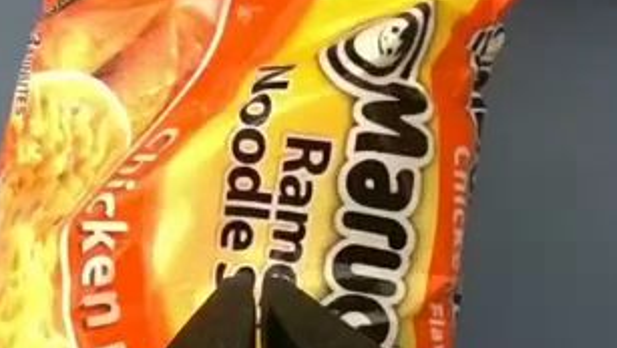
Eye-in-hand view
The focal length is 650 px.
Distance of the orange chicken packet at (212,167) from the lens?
12.1 centimetres
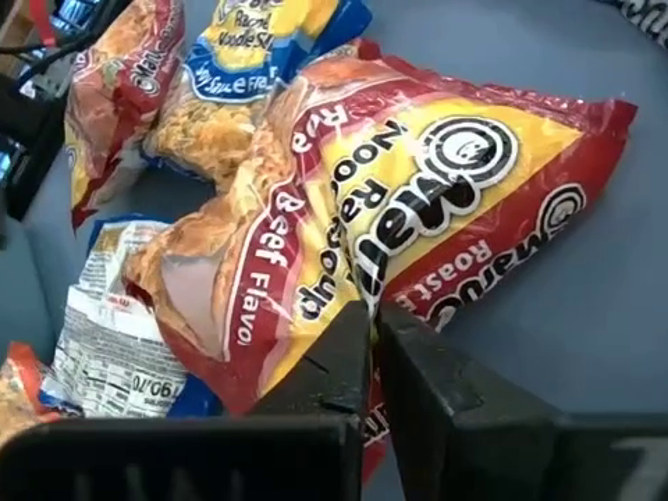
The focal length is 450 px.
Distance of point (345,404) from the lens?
6.1 centimetres
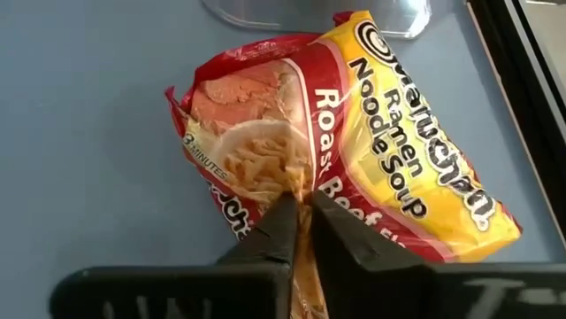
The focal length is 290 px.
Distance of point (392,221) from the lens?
10.7 centimetres
